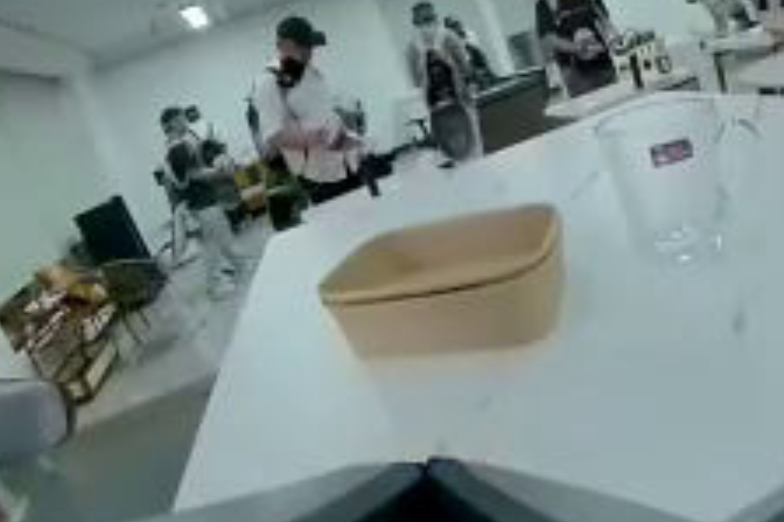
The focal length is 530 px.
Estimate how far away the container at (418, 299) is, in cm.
34.7
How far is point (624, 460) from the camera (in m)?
0.204
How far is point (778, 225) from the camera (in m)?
0.333
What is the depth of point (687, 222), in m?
0.324
